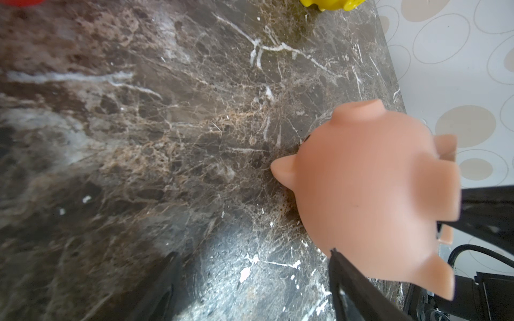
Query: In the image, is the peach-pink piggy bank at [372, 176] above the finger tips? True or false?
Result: true
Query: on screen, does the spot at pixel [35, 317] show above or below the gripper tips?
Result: below
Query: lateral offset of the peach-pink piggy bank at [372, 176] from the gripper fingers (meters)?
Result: 0.07m to the right
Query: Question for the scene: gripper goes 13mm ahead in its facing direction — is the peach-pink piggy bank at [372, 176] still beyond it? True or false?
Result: true
